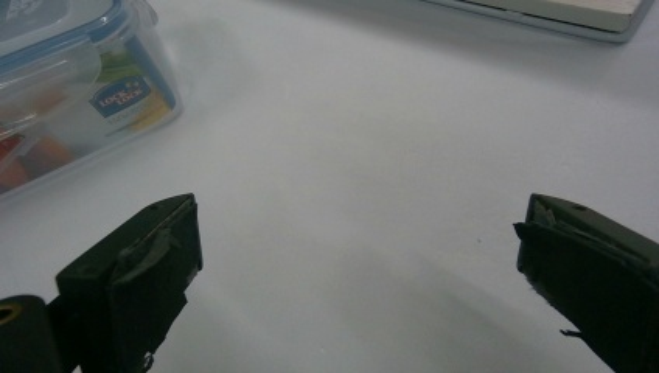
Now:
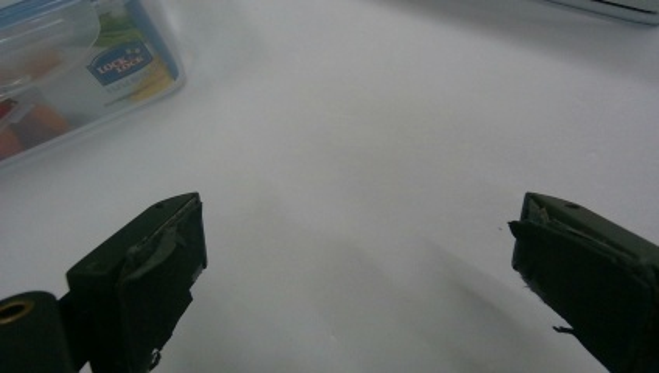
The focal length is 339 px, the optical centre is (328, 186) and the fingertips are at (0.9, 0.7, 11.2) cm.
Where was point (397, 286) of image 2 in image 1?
[388, 297]
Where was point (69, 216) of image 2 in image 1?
[72, 241]
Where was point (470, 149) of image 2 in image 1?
[453, 165]
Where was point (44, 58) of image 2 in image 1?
[49, 95]
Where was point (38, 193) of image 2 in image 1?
[42, 221]
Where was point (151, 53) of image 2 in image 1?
[149, 86]
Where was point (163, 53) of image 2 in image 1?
[161, 85]
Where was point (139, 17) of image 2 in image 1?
[138, 54]
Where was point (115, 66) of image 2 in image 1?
[116, 99]
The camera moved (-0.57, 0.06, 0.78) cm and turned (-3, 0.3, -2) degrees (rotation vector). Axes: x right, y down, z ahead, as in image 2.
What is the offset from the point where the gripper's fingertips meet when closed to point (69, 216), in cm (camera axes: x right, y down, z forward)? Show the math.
Match in image 1: (72, 241)
Lens distortion: small
Without the rotation = (72, 241) rotated by (3, -0.3, 2) degrees = (69, 214)
Shift in y = 214 - 216 = -2 px, too small to triangulate
Depth by eye ≈ 16.4 cm
Right of the camera ≈ -12.7 cm
Down from the camera ≈ 1.5 cm
From the fingertips = (right, down, depth) - fingertips = (-12.7, 1.5, 16.4) - (0.9, 0.7, 11.2) = (-13.6, 0.8, 5.2) cm
Between the fingers? no
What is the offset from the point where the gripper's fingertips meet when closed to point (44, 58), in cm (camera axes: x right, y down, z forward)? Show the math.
Match in image 1: (49, 95)
Lens distortion: small
Without the rotation = (49, 95) rotated by (3, -0.3, 2) degrees = (45, 65)
Shift in y = 65 - 58 = 7 px, too small to triangulate
Depth by eye ≈ 15.2 cm
Right of the camera ≈ -12.9 cm
Down from the camera ≈ -5.8 cm
From the fingertips = (right, down, depth) - fingertips = (-12.9, -5.8, 15.2) - (0.9, 0.7, 11.2) = (-13.8, -6.5, 4.0) cm
Between the fingers? no
